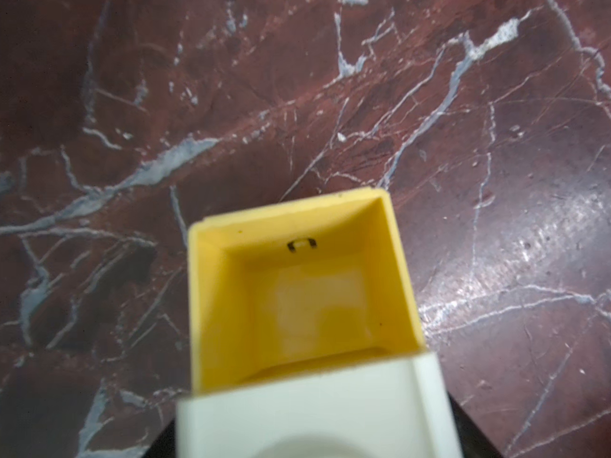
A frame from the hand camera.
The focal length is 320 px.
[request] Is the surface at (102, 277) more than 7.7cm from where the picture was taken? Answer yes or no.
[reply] Yes
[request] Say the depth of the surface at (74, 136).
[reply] 11.8cm
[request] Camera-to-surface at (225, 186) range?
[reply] 11.9cm
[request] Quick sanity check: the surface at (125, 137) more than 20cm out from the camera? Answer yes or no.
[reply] No
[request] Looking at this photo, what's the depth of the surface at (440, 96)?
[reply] 11.2cm
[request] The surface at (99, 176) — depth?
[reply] 12.0cm
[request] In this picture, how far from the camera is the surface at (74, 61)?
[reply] 11.5cm
